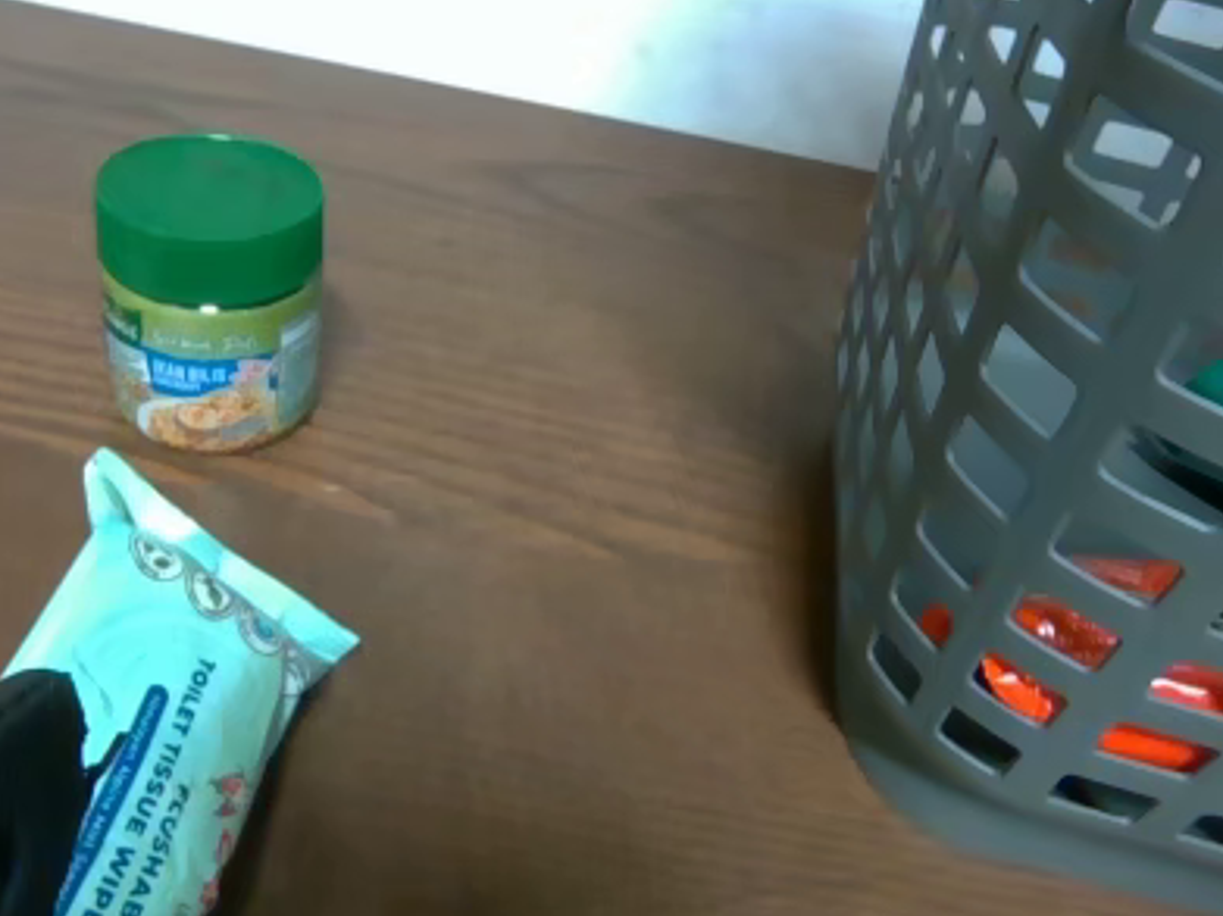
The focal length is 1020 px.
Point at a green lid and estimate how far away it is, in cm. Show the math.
Pixel: (208, 201)
Opposite edges: (98, 221), (320, 221)
Size in the image = 320 - 98 = 222 px
Real size: about 6.1 cm
Distance = focal length * real size / size in the image = 1020 * 6.1 / 222 = 28.0 cm
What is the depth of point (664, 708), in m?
0.290
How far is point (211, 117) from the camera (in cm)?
51.9
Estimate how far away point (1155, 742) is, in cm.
23.3
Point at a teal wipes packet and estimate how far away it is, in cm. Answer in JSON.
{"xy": [192, 648], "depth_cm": 22.4}
